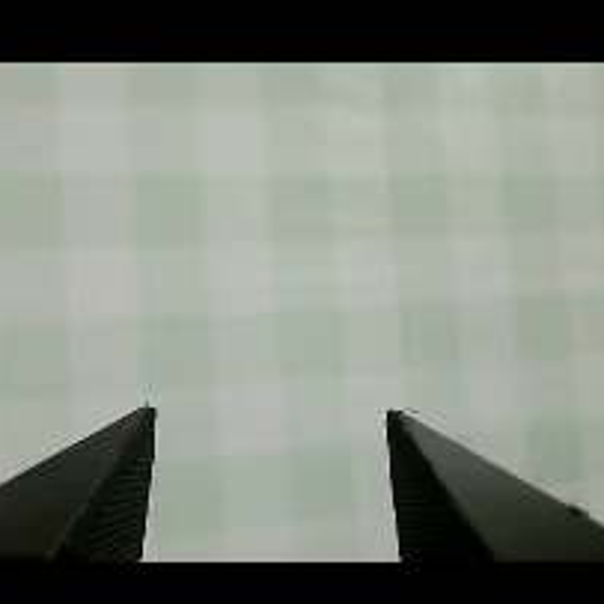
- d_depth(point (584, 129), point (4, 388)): 11.6 cm
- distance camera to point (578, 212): 47.4 cm
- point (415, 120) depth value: 44.8 cm
